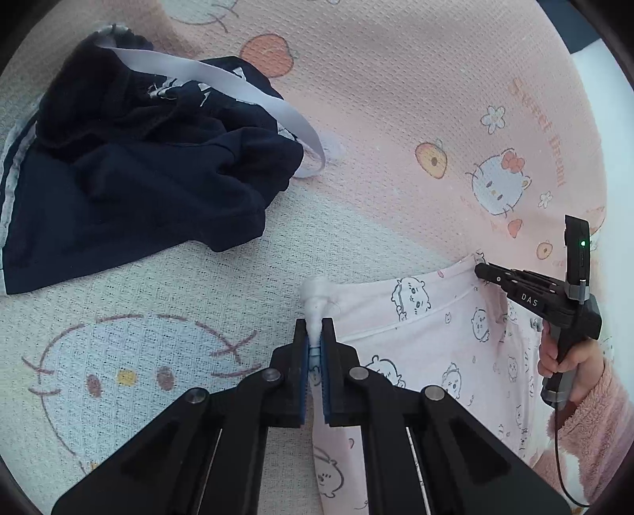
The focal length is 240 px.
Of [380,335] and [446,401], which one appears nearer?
[446,401]

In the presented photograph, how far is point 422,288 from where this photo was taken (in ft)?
0.603

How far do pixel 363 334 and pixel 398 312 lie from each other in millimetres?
35

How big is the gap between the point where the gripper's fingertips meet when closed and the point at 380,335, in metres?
0.050

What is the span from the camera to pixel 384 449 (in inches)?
1.68

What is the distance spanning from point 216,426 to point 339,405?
38 millimetres

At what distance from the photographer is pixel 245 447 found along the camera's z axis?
0.144 feet

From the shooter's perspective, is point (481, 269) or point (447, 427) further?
point (481, 269)

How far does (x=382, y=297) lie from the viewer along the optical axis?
162mm

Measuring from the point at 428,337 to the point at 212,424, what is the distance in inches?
6.47

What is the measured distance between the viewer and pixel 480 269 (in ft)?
0.736

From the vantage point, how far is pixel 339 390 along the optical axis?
0.069m

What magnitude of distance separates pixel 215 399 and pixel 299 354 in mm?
35

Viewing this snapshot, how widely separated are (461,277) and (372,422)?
0.214 metres

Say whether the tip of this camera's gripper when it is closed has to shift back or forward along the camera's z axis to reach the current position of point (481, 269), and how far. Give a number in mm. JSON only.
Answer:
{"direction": "forward", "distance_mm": 92}

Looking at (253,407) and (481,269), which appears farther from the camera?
(481,269)

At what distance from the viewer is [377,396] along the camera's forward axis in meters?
0.061

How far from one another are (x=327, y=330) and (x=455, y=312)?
0.153 m

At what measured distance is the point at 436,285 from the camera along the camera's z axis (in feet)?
0.634

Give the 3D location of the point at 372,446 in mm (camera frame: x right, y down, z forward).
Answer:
(14, 43, 45)

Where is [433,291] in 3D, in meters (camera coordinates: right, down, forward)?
(0.102, 0.023, 0.189)

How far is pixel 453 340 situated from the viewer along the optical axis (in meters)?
0.178

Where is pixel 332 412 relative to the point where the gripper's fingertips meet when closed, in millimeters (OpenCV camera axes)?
(6, 9, -69)

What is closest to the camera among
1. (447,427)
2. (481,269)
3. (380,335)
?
(447,427)

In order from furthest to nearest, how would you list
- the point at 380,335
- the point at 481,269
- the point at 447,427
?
the point at 481,269 → the point at 380,335 → the point at 447,427

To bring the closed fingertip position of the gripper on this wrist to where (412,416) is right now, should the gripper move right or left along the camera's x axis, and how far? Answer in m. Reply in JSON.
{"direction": "right", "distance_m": 0.030}

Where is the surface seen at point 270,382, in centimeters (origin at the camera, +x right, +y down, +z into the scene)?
(-1.3, 3.7, 6.9)
